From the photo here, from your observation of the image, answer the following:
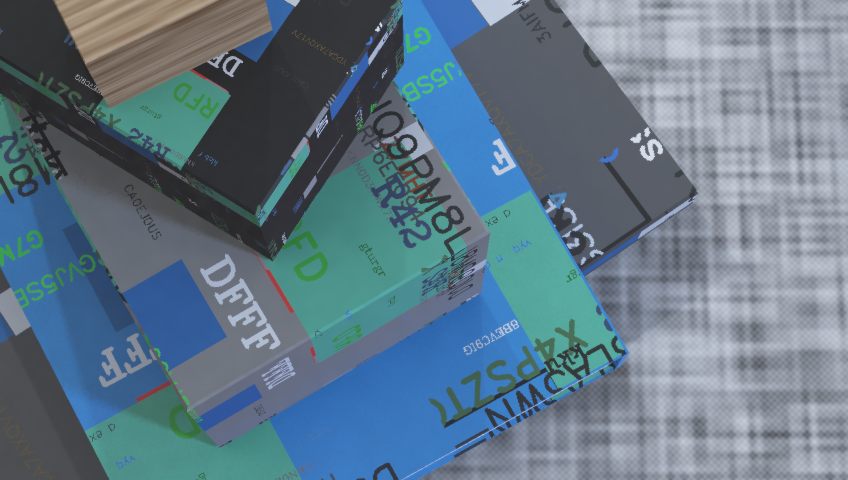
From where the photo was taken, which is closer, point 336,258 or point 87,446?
point 336,258

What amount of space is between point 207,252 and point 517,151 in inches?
5.85

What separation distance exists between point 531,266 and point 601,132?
62 mm

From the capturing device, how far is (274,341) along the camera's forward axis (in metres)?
0.466

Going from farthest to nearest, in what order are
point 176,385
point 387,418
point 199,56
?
point 387,418 → point 176,385 → point 199,56

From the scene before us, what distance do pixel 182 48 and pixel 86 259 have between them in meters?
0.152

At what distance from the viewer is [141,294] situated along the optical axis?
0.469m

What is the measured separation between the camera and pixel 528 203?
55.6cm

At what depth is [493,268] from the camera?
0.551m

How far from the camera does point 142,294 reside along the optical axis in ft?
1.538

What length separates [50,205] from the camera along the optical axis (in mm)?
556

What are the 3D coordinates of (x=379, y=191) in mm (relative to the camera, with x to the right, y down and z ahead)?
(-12, -13, 475)

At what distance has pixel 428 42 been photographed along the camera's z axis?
0.569 meters

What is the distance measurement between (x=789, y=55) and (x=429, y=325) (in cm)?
16.4

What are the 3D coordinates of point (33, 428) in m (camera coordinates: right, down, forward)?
(-0.124, 0.060, 0.565)

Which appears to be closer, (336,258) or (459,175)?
(336,258)

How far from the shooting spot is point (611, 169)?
0.585m

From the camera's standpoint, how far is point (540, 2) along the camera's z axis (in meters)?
0.599

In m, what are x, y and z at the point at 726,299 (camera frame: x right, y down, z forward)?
(0.100, 0.020, 0.589)

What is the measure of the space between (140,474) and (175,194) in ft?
0.368

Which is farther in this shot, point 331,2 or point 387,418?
point 387,418

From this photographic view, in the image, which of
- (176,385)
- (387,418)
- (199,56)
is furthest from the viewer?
(387,418)

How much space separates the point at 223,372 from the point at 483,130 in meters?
0.139
